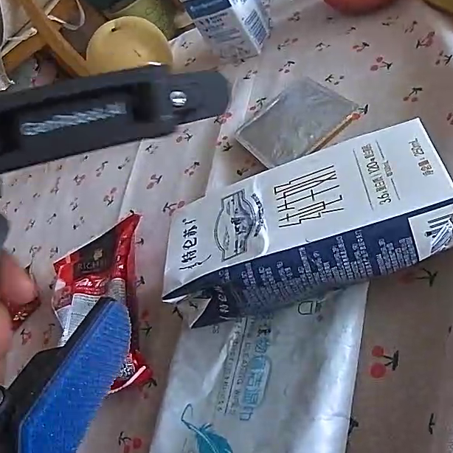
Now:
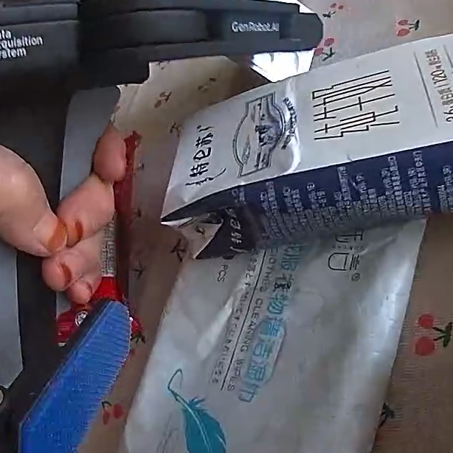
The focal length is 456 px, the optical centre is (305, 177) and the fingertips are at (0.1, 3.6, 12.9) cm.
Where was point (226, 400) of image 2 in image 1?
[230, 422]
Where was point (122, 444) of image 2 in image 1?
out of view
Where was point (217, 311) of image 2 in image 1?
[215, 357]
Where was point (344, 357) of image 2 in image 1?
[317, 378]
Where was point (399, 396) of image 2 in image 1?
[361, 409]
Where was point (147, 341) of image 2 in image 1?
[158, 385]
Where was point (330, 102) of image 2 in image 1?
[289, 196]
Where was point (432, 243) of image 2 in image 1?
[376, 292]
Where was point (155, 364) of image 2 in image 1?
[169, 403]
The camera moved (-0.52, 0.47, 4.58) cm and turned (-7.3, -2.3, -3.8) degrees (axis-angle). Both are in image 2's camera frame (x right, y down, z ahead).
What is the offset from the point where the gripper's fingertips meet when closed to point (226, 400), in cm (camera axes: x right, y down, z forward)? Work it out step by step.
Same point in image 1: (230, 422)
Lens distortion: too large to triangulate
Depth ≈ 13.1 cm
Right of the camera ≈ -2.5 cm
Down from the camera ≈ 7.1 cm
From the fingertips = (right, down, depth) − fingertips = (-2.5, 7.1, 13.1) − (0.1, 3.6, 12.9) = (-2.6, 3.5, 0.2) cm
Is that point where the fingertips would close? no
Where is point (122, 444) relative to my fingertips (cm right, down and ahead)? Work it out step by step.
Same point in image 1: out of view, so can't triangulate
Depth ≈ 13.4 cm
Right of the camera ≈ -6.6 cm
Down from the camera ≈ 9.6 cm
From the fingertips = (right, down, depth) − fingertips = (-6.6, 9.6, 13.4) − (0.1, 3.6, 12.9) = (-6.7, 6.0, 0.5) cm
Is that point where the fingertips would close? no
